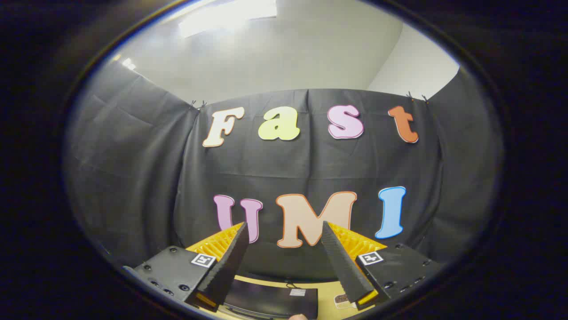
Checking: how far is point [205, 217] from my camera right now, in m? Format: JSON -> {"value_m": 0.663}
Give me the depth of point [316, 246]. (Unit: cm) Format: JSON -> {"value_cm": 55.0}
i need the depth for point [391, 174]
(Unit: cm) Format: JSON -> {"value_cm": 57.3}
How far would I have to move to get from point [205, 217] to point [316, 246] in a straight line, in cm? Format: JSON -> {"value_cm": 60.0}
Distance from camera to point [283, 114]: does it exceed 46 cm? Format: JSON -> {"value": true}
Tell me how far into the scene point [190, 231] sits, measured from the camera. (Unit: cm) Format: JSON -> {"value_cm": 62.6}
